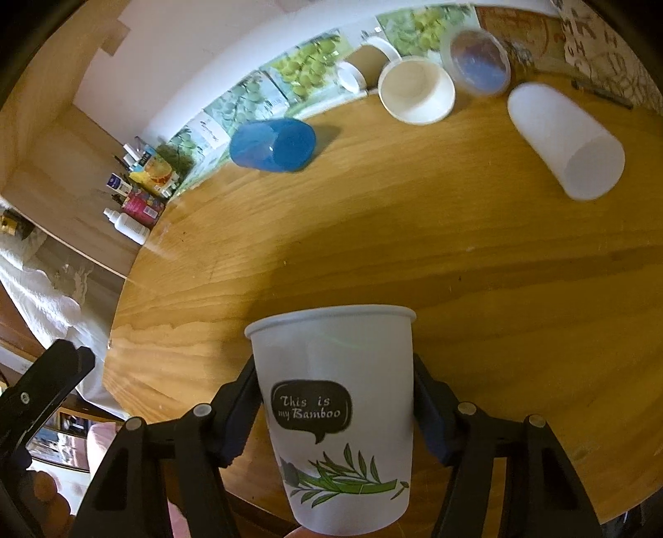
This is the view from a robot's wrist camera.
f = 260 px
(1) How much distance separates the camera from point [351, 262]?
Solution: 6.8 inches
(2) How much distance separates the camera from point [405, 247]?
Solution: 6.3 inches
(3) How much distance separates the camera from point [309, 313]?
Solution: 3.0 inches
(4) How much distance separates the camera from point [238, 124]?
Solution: 16.1 inches
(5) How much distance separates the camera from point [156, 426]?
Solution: 2.5 inches
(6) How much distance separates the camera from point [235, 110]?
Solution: 14.8 inches
